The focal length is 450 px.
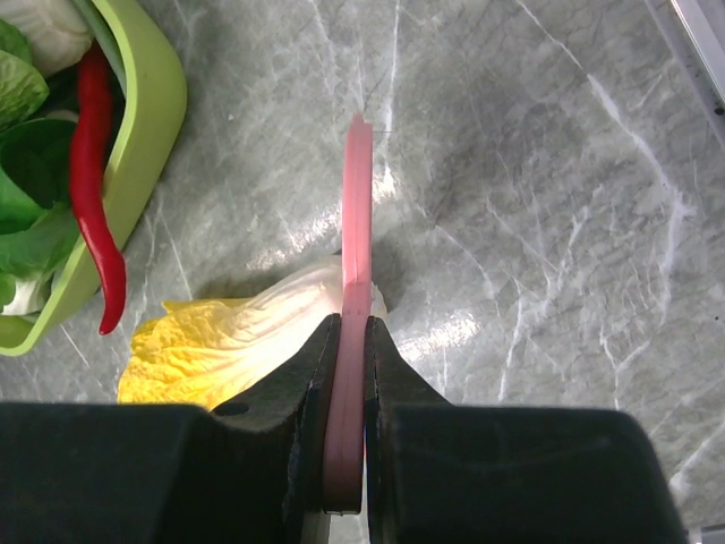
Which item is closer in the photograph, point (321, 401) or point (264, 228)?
point (321, 401)

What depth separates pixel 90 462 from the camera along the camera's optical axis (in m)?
0.031

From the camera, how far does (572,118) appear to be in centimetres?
27.0

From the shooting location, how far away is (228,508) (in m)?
0.039

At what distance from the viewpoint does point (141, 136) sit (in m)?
0.304

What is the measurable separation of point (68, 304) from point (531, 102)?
0.413 metres

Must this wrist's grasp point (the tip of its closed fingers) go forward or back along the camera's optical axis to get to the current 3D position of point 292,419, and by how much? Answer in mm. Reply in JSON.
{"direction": "back", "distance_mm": 85}

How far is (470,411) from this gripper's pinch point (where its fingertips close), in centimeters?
11.8

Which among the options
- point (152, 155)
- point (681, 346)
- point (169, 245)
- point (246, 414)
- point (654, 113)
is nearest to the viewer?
point (246, 414)

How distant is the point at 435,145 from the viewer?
303 millimetres

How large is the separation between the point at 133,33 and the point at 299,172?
137 mm

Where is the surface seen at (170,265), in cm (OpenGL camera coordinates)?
(-18.8, 0.4, -41.6)

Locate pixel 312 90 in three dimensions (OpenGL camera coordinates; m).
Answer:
(-0.043, 0.130, -0.322)

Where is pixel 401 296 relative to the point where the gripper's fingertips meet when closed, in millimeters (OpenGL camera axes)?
(29, -2, -193)

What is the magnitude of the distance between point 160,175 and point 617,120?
356mm

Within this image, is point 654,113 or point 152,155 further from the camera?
point 152,155

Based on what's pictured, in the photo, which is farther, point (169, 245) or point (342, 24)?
point (169, 245)

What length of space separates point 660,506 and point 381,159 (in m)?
0.305

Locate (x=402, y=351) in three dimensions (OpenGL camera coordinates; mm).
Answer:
(25, -65, -356)

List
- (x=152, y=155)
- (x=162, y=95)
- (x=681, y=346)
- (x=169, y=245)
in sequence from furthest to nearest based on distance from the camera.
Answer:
(x=169, y=245) > (x=152, y=155) > (x=162, y=95) > (x=681, y=346)

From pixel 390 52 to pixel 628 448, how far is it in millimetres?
308

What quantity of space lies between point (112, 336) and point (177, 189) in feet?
0.641

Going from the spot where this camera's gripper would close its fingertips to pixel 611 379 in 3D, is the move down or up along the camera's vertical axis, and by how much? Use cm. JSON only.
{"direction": "down", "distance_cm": 5.7}

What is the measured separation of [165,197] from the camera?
39.6 centimetres

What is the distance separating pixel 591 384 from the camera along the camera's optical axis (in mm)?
311

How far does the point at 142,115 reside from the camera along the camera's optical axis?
291 millimetres

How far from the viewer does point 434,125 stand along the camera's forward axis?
0.299 m
